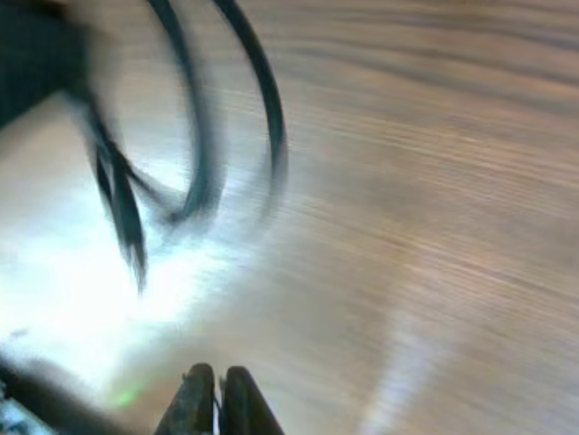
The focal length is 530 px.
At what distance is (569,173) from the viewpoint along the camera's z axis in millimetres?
201

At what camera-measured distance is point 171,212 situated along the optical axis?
30.8 centimetres

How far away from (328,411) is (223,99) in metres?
0.18

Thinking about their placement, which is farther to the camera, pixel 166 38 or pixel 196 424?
pixel 166 38

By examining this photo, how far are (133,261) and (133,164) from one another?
70mm

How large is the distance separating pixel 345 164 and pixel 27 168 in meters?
0.25

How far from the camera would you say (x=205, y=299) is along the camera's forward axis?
1.049 feet

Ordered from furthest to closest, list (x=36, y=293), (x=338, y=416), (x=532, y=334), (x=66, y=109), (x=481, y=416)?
(x=36, y=293)
(x=66, y=109)
(x=338, y=416)
(x=481, y=416)
(x=532, y=334)

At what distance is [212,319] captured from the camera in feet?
1.06

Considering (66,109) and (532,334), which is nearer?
(532,334)

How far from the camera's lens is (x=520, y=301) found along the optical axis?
227 millimetres

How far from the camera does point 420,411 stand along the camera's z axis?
0.27 m

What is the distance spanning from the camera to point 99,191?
334mm

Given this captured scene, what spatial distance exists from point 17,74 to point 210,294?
0.20 meters

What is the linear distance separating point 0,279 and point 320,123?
1.147ft

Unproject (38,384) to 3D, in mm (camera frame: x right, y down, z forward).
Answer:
(-233, 156, 475)

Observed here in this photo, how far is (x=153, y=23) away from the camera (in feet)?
0.87

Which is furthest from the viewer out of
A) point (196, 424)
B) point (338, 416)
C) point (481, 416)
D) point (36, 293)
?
point (36, 293)

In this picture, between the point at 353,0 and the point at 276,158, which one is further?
the point at 276,158

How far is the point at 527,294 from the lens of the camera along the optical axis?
0.23 meters

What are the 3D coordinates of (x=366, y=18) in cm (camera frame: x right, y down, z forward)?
(3.0, -7.9, 21.4)

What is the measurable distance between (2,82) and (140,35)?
0.15 metres

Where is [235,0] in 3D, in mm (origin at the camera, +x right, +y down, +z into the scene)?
(-25, -99, 238)
